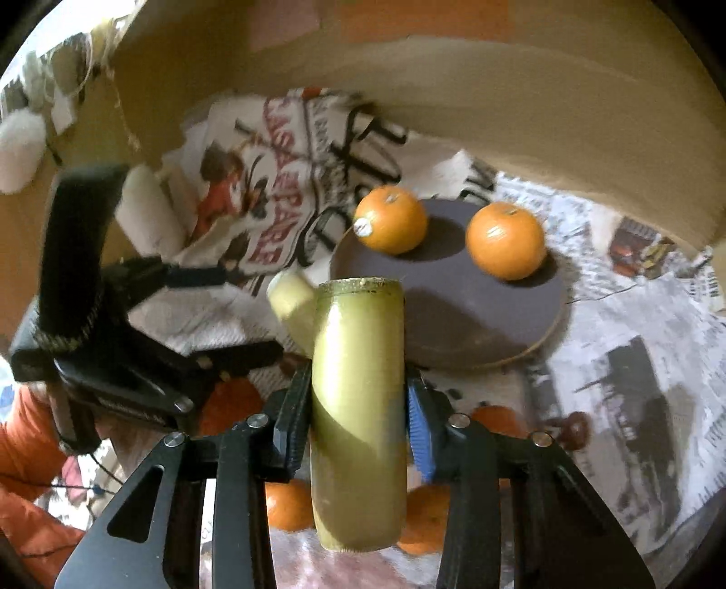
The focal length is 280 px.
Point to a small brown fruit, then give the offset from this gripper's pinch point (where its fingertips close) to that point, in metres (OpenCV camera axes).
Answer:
[574,428], offset (0.133, 0.043, -0.010)

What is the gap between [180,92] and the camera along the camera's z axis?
11.78 inches

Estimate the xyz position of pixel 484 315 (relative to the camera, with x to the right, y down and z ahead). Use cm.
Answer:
(9.5, 1.2, 19.3)

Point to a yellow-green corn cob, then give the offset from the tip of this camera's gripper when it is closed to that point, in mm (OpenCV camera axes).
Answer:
(359, 408), offset (0, 1, -39)

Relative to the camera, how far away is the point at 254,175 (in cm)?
32.9

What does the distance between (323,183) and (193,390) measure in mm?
267

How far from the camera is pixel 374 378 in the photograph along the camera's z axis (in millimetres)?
94

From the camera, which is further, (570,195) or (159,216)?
(159,216)

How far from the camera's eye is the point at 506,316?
187 mm

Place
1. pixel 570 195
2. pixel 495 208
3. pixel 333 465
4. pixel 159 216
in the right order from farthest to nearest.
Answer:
pixel 159 216
pixel 570 195
pixel 495 208
pixel 333 465

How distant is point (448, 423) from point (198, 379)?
0.10 meters

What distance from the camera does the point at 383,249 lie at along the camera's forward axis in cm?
23.1

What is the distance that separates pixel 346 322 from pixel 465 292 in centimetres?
14.4

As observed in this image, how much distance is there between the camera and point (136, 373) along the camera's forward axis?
0.297ft

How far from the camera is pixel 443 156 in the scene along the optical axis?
0.28m

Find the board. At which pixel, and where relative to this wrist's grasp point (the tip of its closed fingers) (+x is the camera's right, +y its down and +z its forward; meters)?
[458, 313], offset (0.075, -0.026, 0.070)

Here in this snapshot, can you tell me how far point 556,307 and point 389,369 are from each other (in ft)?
0.51

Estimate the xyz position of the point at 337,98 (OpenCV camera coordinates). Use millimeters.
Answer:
(-23, -250, 282)

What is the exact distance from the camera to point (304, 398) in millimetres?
93

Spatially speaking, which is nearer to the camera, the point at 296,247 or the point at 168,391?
the point at 168,391
